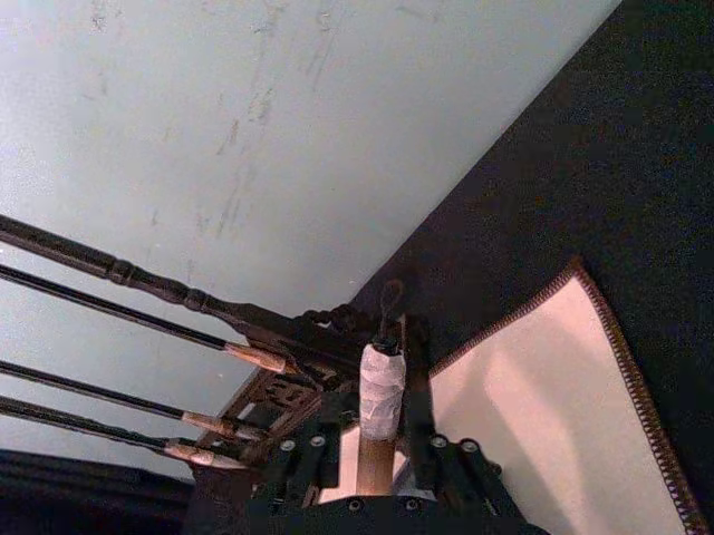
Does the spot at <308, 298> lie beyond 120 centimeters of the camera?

nope

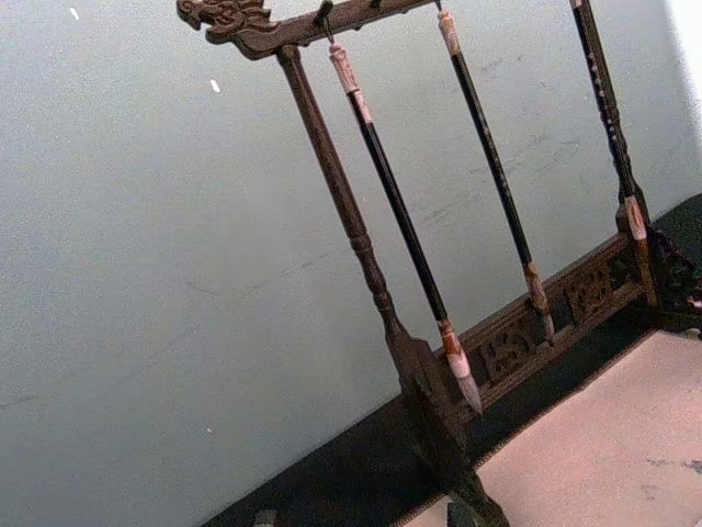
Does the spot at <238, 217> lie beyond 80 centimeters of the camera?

nope

